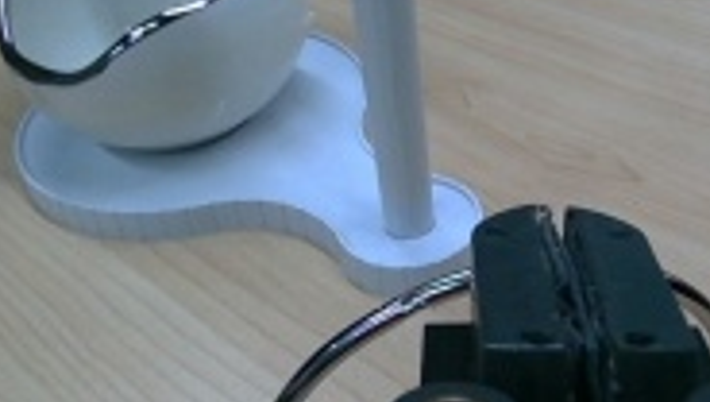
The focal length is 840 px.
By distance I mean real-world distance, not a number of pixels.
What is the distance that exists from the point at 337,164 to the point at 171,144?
71mm

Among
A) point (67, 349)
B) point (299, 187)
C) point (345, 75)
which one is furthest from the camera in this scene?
point (345, 75)

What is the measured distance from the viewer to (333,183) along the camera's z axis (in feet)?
1.172

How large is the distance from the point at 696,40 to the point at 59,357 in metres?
0.348

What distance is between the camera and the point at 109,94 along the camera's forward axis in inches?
13.53

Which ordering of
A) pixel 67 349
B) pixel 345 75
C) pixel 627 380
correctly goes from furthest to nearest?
pixel 345 75, pixel 67 349, pixel 627 380

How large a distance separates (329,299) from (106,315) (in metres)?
0.084

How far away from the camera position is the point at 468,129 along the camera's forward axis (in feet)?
1.302

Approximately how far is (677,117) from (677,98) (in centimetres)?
1.8

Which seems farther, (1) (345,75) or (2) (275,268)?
(1) (345,75)

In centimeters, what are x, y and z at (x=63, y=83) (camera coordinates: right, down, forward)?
(-11.0, -4.5, 34.3)

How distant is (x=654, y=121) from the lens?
38.4cm

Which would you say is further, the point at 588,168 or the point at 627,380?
the point at 588,168

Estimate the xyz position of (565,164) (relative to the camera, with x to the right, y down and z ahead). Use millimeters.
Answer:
(95, -16, 367)

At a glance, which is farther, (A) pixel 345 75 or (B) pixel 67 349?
(A) pixel 345 75

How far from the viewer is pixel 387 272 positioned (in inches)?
12.28

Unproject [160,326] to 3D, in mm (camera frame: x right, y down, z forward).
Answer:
(-70, 46, 320)

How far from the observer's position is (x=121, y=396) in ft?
0.973

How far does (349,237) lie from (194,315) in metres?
0.064

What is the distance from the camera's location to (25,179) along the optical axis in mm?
388

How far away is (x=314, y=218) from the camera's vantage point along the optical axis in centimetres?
34.2

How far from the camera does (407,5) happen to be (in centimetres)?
27.0

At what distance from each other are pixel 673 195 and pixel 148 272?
217 millimetres
